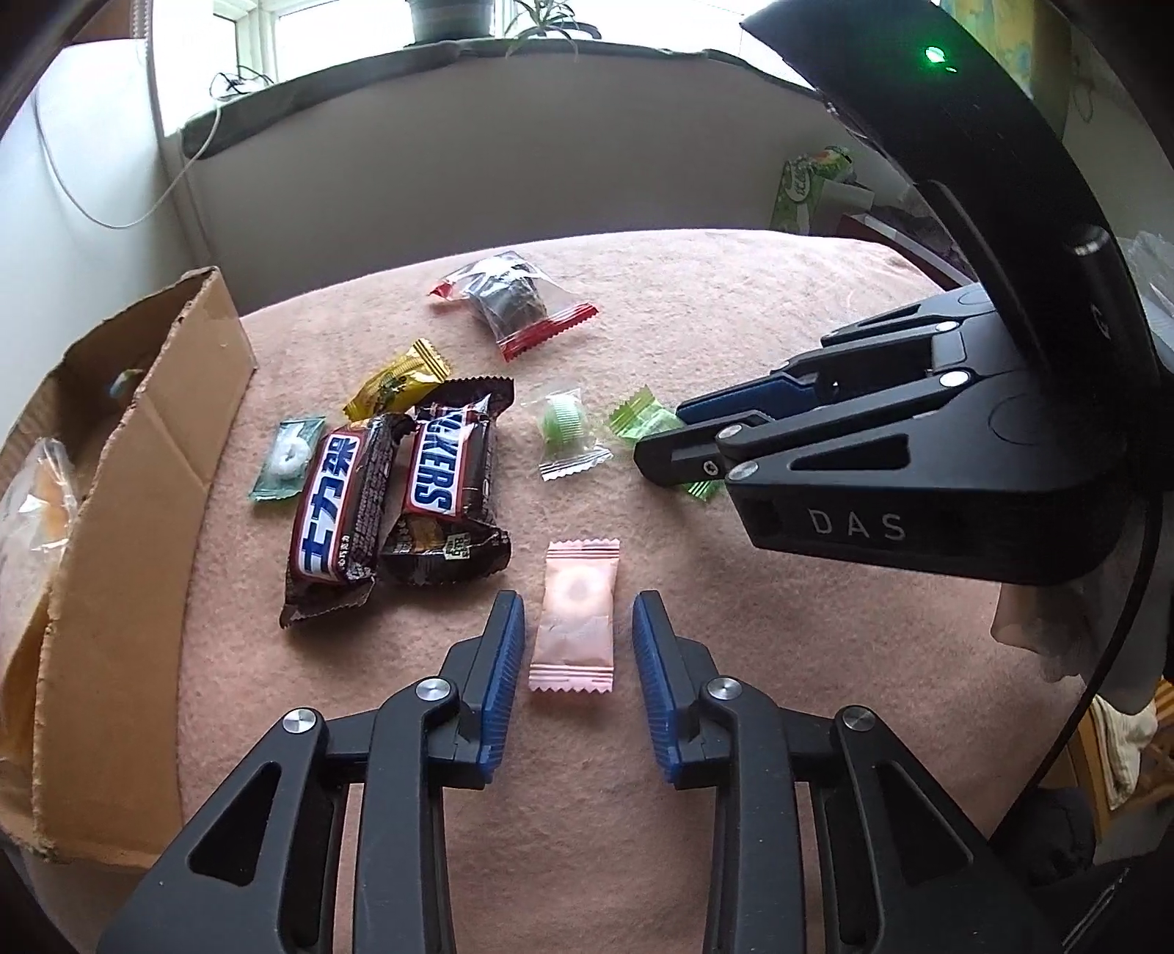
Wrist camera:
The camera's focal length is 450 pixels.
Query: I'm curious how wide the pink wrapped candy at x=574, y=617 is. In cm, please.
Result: 2 centimetres
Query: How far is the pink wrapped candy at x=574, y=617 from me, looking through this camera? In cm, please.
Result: 12 centimetres
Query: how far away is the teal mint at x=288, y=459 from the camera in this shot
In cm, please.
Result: 15 centimetres
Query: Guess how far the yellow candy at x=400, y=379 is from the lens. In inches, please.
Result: 6 inches
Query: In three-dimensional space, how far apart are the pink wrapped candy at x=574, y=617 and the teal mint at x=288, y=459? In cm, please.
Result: 13 centimetres
